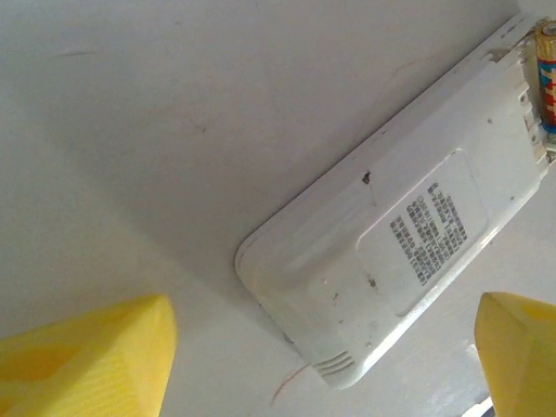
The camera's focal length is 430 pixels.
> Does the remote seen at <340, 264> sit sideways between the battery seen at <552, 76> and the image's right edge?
no
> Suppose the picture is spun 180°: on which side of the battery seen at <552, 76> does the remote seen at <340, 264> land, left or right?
right
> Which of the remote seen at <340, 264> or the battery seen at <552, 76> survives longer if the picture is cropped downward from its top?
the remote
